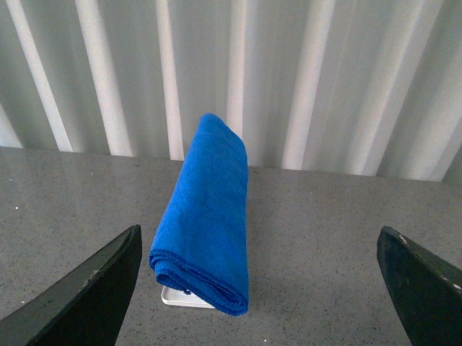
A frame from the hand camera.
Assuming the fingertips can cover 50 cm in a straight line, is the white tray at column 172, row 297 too far for them to reach?
1) No 2) Yes
1) No

Which sideways direction should the gripper take to line up with the towel at column 198, row 255?
1) right 2) left
2) left

Looking at this image, if the gripper moves 8.1 cm forward, will the fingertips travel beyond the towel at column 198, row 255?
1) Yes 2) No
2) No

